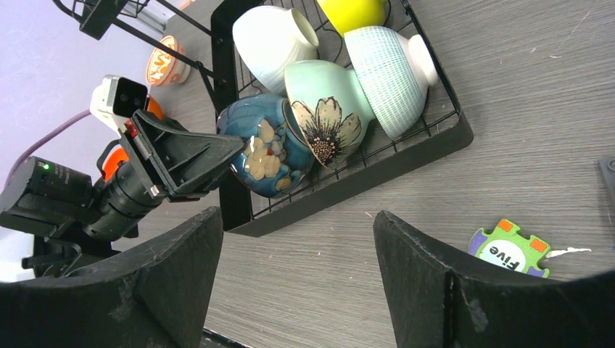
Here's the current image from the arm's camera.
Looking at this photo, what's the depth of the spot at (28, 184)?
27.5 centimeters
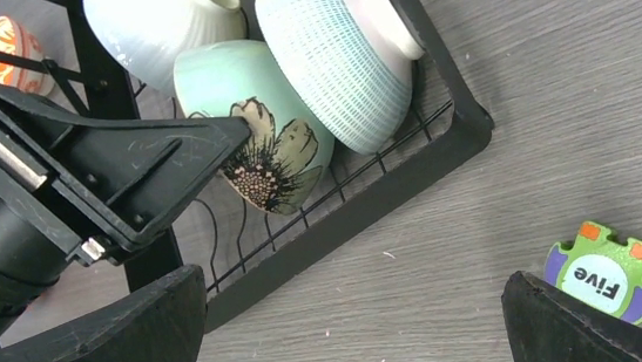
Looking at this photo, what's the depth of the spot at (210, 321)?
37.6 centimeters
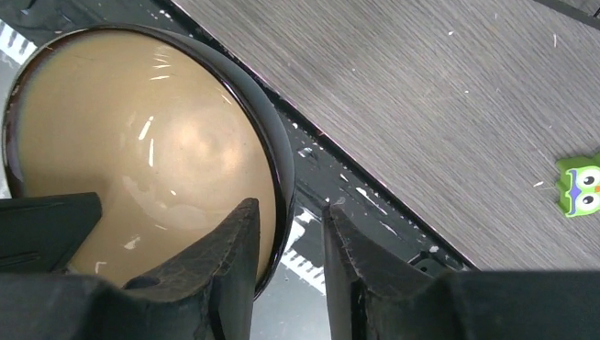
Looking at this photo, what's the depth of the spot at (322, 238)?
39.9 centimeters
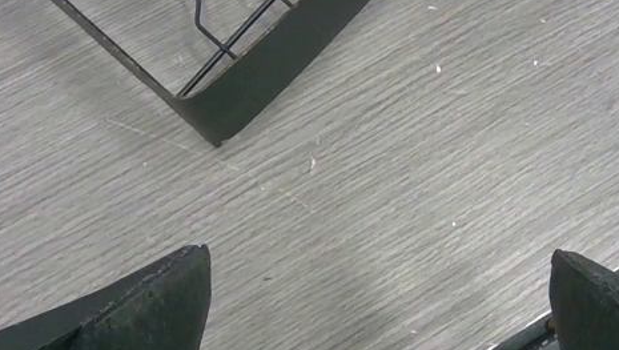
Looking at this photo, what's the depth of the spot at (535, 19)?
28.5 centimeters
